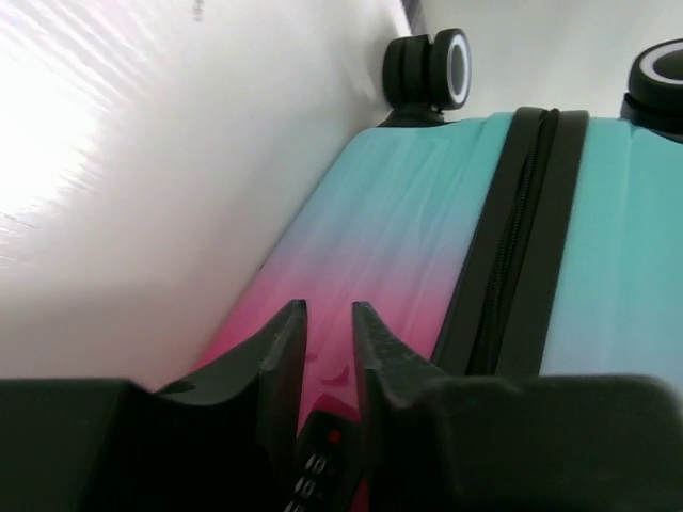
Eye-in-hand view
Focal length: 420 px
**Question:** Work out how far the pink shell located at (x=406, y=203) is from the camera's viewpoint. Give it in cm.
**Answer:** 21.3 cm

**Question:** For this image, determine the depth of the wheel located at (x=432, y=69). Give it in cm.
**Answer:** 29.1 cm

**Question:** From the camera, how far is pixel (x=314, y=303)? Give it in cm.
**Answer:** 19.3 cm

